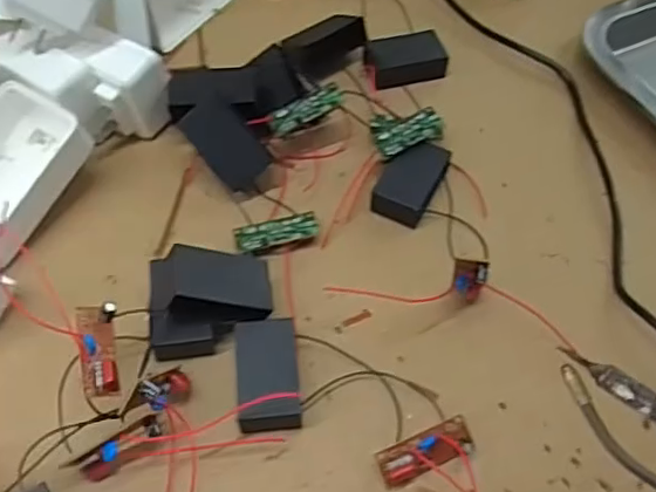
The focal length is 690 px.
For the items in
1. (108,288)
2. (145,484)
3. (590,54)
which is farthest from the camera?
(590,54)

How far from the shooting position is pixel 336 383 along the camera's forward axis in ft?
1.057

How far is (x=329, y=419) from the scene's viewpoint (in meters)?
0.312

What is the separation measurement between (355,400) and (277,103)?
6.82 inches

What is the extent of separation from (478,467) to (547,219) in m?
0.149

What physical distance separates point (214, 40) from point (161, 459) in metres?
0.288

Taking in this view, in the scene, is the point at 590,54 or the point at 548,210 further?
the point at 590,54

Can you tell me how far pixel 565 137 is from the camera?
1.334 feet

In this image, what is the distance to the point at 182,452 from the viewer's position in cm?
29.8

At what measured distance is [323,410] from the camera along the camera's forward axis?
31.5 centimetres

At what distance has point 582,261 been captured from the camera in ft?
1.200

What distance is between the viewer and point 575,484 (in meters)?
0.298

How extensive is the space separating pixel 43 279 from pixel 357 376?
0.168m

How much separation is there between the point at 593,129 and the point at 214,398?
0.273m

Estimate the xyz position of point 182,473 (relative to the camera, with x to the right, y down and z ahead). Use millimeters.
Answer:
(-62, 97, 293)

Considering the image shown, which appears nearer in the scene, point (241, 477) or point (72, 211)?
point (241, 477)

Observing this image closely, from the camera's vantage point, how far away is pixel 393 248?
0.374m

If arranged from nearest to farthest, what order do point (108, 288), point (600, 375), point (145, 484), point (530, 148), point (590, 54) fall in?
point (600, 375) < point (145, 484) < point (108, 288) < point (530, 148) < point (590, 54)

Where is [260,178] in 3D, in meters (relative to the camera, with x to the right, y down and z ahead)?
(-0.038, -0.038, 0.386)

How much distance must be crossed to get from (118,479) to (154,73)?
21.4 cm

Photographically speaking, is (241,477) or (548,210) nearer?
(241,477)

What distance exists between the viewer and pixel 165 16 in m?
0.469

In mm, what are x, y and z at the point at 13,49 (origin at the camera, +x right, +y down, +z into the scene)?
(-172, -107, 375)
